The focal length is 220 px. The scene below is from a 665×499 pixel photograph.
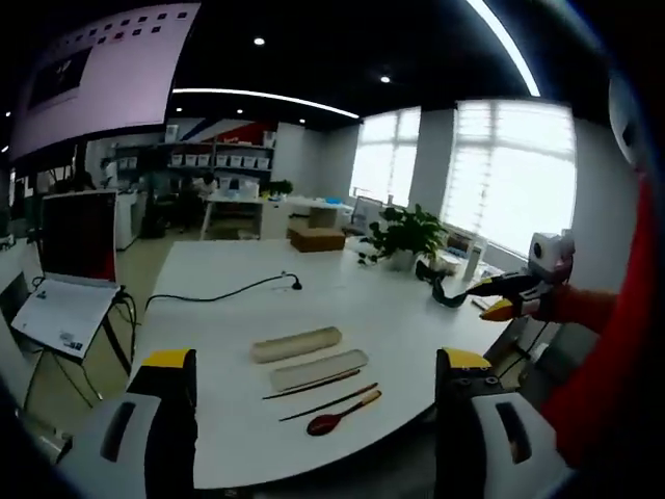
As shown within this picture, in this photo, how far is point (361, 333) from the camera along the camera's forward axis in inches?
24.15

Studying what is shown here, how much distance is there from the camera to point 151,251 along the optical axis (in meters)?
2.550

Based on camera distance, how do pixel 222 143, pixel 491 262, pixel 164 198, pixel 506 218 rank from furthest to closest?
1. pixel 222 143
2. pixel 164 198
3. pixel 491 262
4. pixel 506 218

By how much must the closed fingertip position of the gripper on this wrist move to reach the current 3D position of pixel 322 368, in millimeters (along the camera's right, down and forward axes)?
(-8, 220, 336)

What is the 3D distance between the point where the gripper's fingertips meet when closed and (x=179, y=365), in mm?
83

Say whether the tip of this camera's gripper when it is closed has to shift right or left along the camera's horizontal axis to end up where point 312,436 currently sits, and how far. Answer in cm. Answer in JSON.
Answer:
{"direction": "left", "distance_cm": 2.4}

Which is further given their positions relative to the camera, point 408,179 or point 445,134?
point 408,179

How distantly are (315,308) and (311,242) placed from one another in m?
0.564

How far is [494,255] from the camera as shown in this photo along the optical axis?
210.5 centimetres

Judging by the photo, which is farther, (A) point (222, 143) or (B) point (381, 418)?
(A) point (222, 143)

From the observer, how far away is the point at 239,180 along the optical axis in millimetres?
4893

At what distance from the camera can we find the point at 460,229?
250.8 cm

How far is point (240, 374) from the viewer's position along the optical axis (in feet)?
1.300

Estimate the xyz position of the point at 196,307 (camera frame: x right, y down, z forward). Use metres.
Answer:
(-0.401, 0.170, 0.577)

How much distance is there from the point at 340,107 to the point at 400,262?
452.9 cm

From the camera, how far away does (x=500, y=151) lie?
186.3 cm

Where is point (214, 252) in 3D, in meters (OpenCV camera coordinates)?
(-0.564, 0.001, 1.001)

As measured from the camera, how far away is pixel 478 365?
7.9 centimetres

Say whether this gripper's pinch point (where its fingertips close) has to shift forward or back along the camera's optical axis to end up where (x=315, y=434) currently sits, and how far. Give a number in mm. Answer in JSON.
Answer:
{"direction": "forward", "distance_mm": 167}

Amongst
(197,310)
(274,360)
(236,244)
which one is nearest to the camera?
(274,360)

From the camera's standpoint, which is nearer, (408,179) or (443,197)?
(443,197)

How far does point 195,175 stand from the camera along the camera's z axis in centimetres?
449.3

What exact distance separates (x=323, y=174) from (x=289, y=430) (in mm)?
5965

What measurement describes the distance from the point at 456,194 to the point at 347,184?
2729mm

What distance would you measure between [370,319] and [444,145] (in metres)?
2.955

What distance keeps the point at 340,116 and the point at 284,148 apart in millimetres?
1694

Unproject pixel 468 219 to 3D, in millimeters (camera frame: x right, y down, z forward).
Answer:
(1819, -412, 2406)
